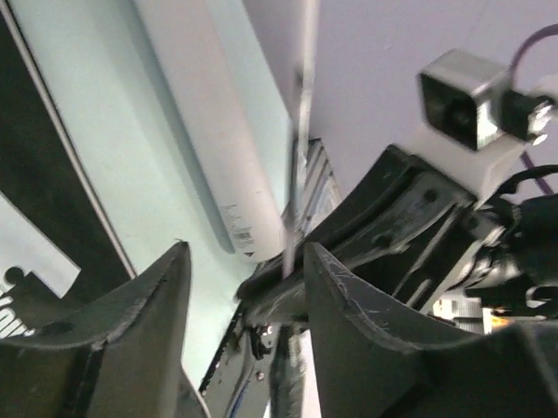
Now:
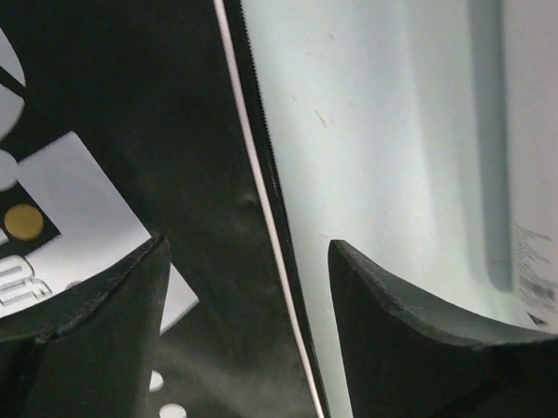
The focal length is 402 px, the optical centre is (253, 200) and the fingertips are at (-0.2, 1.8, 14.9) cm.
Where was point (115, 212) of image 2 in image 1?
[21, 222]
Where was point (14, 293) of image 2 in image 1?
out of view
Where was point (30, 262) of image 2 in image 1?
out of view
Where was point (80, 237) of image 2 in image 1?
[8, 239]
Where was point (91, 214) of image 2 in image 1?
[9, 224]
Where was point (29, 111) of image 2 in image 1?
out of view
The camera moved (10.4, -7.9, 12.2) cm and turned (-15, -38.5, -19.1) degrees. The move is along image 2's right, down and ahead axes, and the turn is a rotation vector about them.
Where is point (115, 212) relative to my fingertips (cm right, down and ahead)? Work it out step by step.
In image 1: (21, 222)
Lens distortion: small
With the camera's turn undone = (21, 222) rotated by (15, 38.5, 19.1) degrees = (330, 90)
Parallax in x = 330 - 115 = 215 px
Pixels from centre = 330 - 253 = 77 px
Depth = (focal length * move right - pixels from centre * move ahead) / parallax = (402 * 10.4 - 77 * 12.2) / 215 = (4180.8 - 939.4) / 215 = 3241.4 / 215 = 15.1 cm
Right of the camera = (x - centre x) * depth / focal length = (115 - 253) * 15.1 / 402 = -5.2 cm
Down from the camera = (y - centre y) * depth / focal length = (212 - 200) * 15.1 / 402 = 0.5 cm
From the fingertips = (right, down, depth) - fingertips = (-5.2, 0.5, 15.1) - (-0.2, 1.8, 14.9) = (-5.0, -1.3, 0.2) cm
If I closed now, would that point be between the fingertips? maybe
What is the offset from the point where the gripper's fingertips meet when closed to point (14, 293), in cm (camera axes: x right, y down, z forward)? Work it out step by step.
In image 1: out of view, so can't triangulate
Estimated depth ~ 14.5 cm
Right of the camera = (x - centre x) * depth / focal length = (14 - 253) * 14.5 / 402 = -8.6 cm
Down from the camera = (y - centre y) * depth / focal length = (293 - 200) * 14.5 / 402 = 3.4 cm
From the fingertips = (right, down, depth) - fingertips = (-8.6, 3.4, 14.5) - (-0.2, 1.8, 14.9) = (-8.4, 1.6, -0.4) cm
If I closed now, would that point be between the fingertips? no
